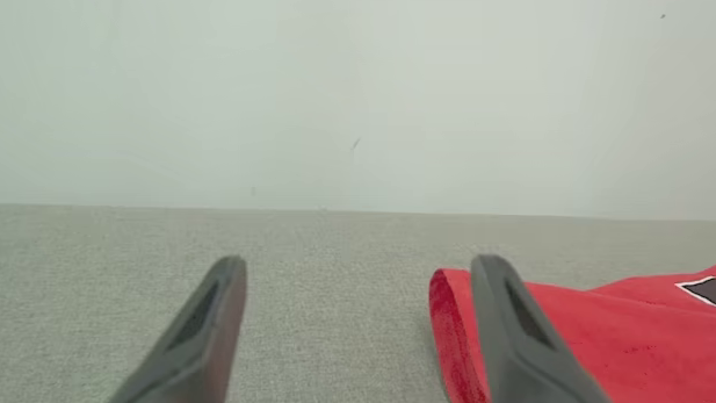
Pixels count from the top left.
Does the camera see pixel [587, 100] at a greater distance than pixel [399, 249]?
yes
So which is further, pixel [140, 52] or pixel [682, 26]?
pixel [682, 26]
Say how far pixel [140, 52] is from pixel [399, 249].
36.0 cm
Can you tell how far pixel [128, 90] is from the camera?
59.6 cm
